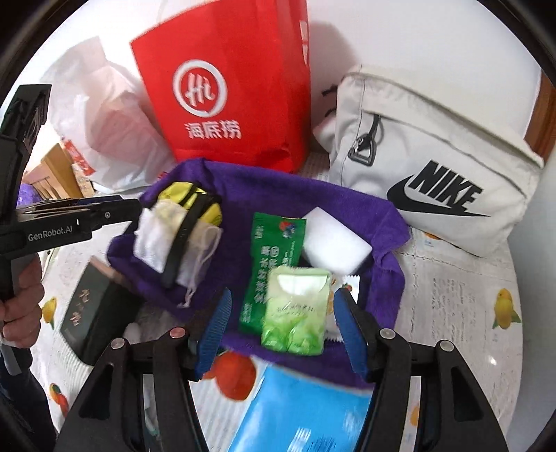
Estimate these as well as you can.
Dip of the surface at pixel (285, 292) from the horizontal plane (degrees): 19
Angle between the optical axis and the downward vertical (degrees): 38
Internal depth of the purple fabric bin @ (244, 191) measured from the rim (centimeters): 3.4
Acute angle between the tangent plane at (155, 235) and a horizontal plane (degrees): 24
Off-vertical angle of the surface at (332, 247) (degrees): 85
